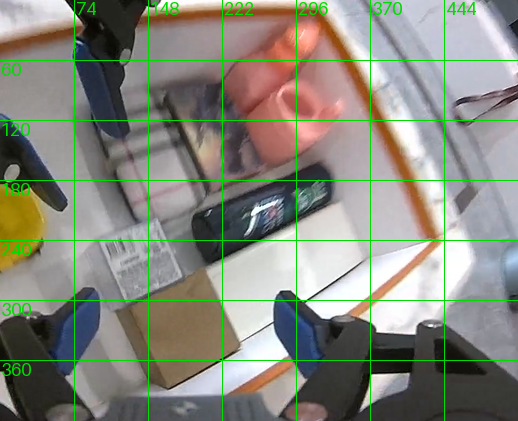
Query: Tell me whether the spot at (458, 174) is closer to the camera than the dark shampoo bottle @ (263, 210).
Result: no
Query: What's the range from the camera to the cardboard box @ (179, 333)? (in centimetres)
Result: 24.9
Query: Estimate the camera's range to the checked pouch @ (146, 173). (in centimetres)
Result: 29.9
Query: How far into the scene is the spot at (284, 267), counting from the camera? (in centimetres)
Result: 32.9
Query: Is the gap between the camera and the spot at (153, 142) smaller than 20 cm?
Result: no
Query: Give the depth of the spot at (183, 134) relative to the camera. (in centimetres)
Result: 32.0
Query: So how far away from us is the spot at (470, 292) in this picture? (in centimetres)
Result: 125.4
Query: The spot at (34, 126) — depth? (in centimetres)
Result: 26.7
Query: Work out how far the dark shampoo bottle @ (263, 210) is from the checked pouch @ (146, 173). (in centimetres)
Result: 9.7
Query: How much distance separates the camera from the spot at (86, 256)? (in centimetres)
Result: 27.0
